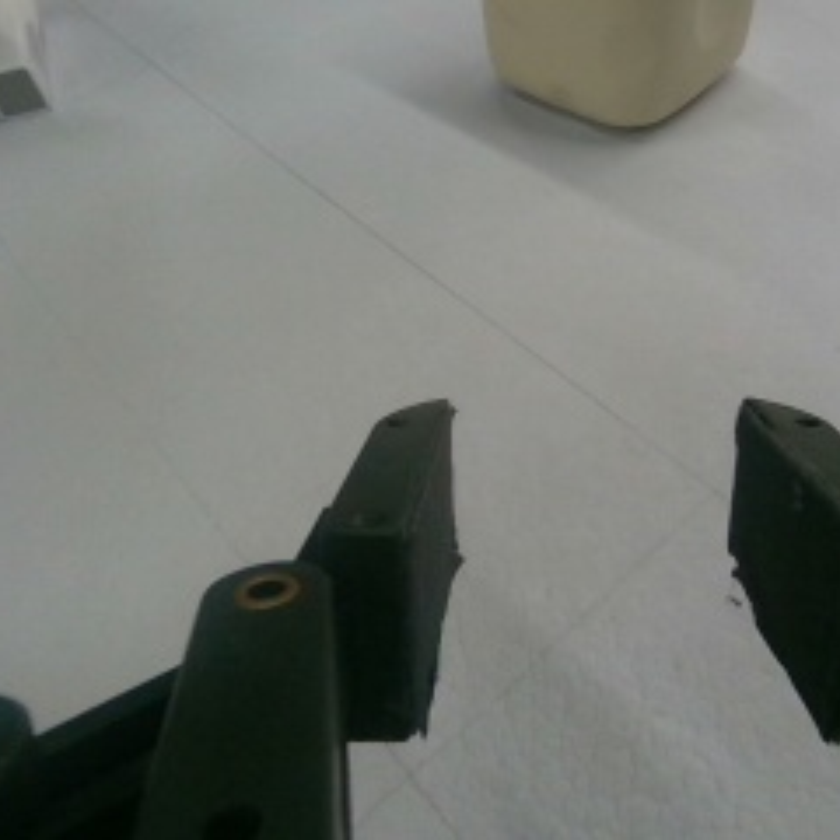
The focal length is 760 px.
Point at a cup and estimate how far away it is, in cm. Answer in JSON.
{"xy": [621, 54], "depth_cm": 24.6}
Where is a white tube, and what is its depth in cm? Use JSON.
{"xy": [12, 61], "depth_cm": 29.4}
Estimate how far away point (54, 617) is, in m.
0.171
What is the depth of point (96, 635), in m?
0.168
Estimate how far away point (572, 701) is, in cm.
15.5
